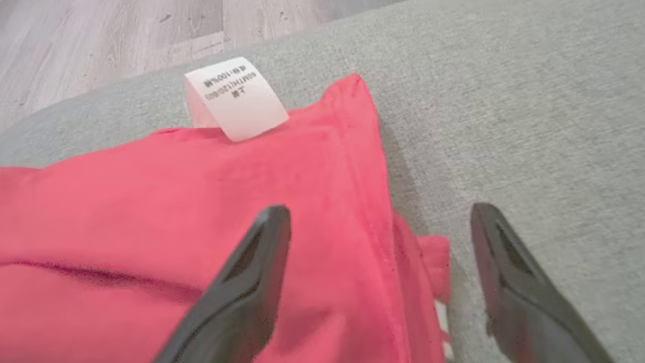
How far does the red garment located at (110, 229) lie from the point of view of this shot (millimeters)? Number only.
142

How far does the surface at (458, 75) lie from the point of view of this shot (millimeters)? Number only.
222

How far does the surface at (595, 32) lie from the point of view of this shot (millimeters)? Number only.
220

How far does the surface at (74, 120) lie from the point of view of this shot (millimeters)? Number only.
287

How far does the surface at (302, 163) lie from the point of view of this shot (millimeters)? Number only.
167

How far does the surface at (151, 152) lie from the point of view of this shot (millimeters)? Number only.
187

